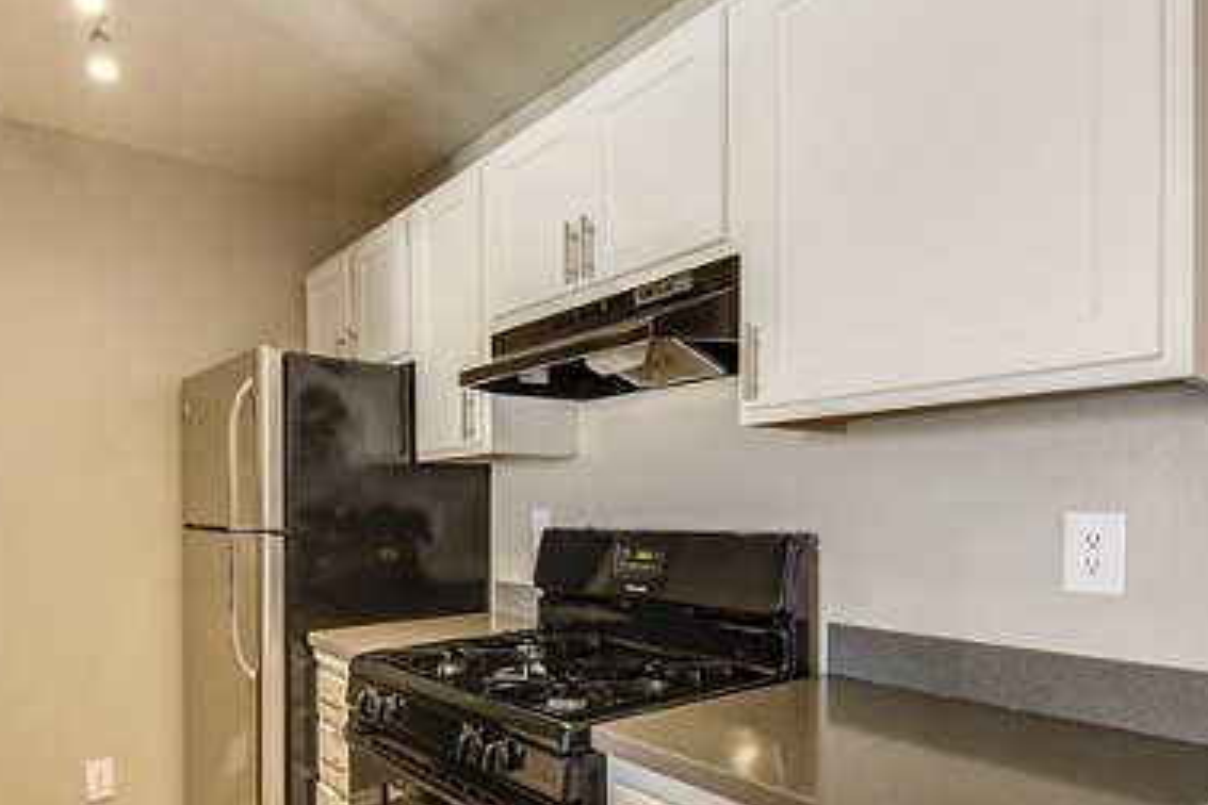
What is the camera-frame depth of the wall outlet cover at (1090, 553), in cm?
131.5
